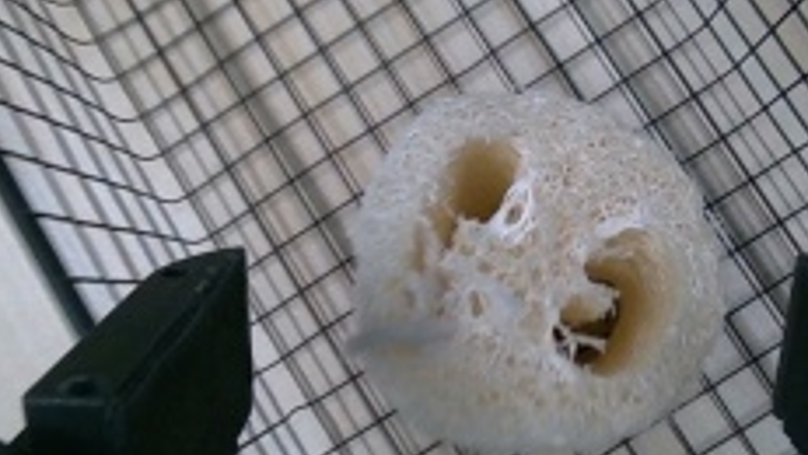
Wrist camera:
**Question:** Would you mind estimating how wide the sponge at (533, 295) is? Report lengths in cm. Digits only.
**Answer:** 5.9

